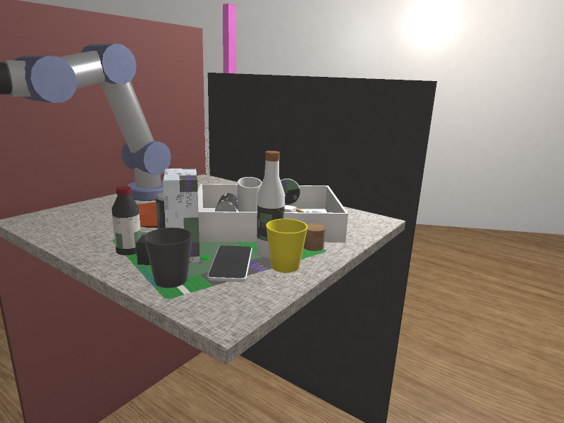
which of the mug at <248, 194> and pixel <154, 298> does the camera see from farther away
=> From the camera's viewpoint, the farther of the mug at <248, 194> and pixel <154, 298> is the mug at <248, 194>.
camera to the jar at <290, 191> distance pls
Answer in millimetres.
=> The jar at <290, 191> sits 1052 millimetres from the camera.
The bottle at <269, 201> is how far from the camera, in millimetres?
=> The range from the camera to the bottle at <269, 201> is 866 millimetres.
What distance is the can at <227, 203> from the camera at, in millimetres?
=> The can at <227, 203> has a depth from the camera of 1041 millimetres.
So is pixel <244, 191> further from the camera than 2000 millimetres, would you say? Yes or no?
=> No.
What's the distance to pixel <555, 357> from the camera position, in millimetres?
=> Measured from the camera, pixel <555, 357> is 1925 millimetres away.
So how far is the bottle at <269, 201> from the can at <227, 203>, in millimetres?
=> The 3D distance between the bottle at <269, 201> and the can at <227, 203> comes to 209 millimetres.
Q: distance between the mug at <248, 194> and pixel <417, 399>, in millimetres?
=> Pixel <417, 399> lies at a distance from the mug at <248, 194> of about 1152 millimetres.
